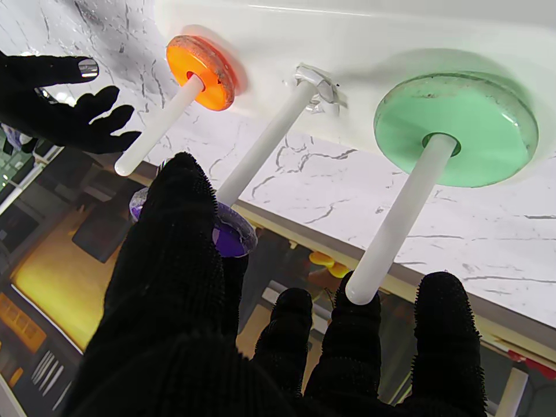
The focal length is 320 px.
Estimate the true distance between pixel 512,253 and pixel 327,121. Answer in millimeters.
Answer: Approximately 190mm.
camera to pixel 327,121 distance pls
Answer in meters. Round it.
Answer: Approximately 0.18m.
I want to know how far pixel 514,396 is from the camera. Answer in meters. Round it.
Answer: Approximately 0.49m.
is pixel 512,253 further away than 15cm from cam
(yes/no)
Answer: Yes.
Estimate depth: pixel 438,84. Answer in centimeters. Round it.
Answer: Approximately 12cm.
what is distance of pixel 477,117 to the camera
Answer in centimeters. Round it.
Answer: Approximately 11cm.
